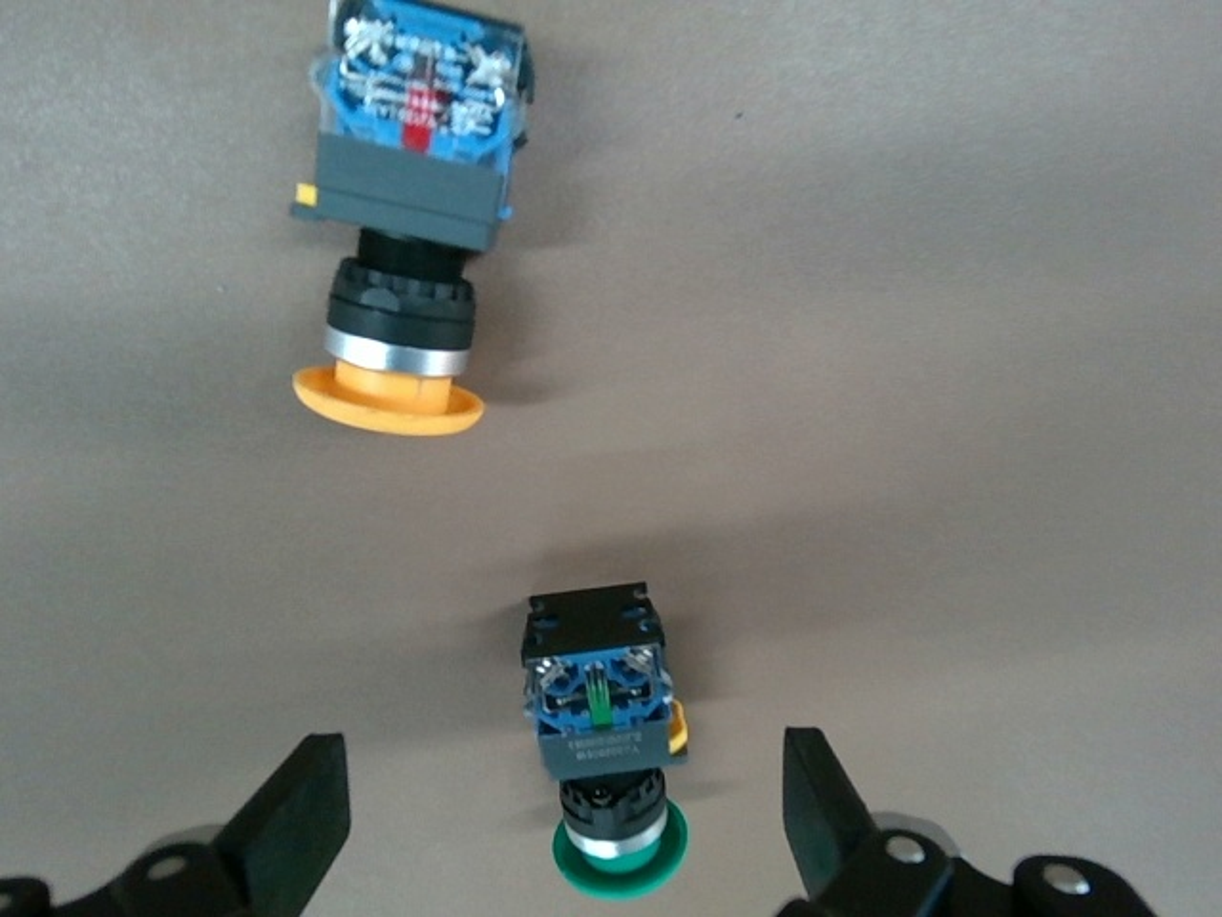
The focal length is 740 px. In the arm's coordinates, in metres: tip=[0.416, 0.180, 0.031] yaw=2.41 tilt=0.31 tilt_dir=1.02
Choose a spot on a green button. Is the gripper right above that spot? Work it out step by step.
Green button: at (606, 746)
Where the gripper would land: (570, 695)
Error right in the picture ≈ 0.008 m
Error up in the picture ≈ -0.015 m
Picture right, in the arm's axes = (cos(yaw), sin(yaw)) = (cos(2.41), sin(2.41)) = (-0.744, 0.668)
Picture up, in the arm's axes = (-sin(yaw), cos(yaw)) = (-0.668, -0.744)
Move = error right · picture right + error up · picture up = 0.008 · (-0.744, 0.668) + (-0.015) · (-0.668, -0.744) = (0.004, 0.017) m
Target = tip + move = (0.416, 0.180) + (0.004, 0.017) = (0.420, 0.197) m
Length of the move = √(0.004² + 0.017²) = 0.017 m
Lined up (within 0.02 m)? 0.017 < 0.02, so yes
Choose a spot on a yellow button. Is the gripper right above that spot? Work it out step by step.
Yellow button: at (401, 209)
Where the gripper would land: (570, 695)
Error right in the picture ≈ -0.026 m
Error up in the picture ≈ 0.113 m
Picture right, in the arm's axes = (cos(yaw), sin(yaw)) = (cos(2.41), sin(2.41)) = (-0.744, 0.668)
Picture up, in the arm's axes = (-sin(yaw), cos(yaw)) = (-0.668, -0.744)
Move = error right · picture right + error up · picture up = -0.026 · (-0.744, 0.668) + 0.113 · (-0.668, -0.744) = (-0.056, -0.101) m
Target = tip + move = (0.416, 0.180) + (-0.056, -0.101) = (0.360, 0.079) m
Length of the move = √((-0.056)² + (-0.101)²) = 0.115 m
Lined up (within 0.02 m)? 0.115 ≥ 0.02, so no
